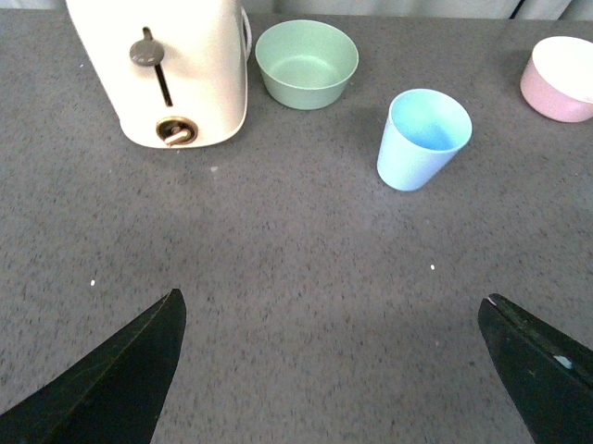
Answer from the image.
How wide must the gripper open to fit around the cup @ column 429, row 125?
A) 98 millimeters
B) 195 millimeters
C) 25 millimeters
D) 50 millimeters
A) 98 millimeters
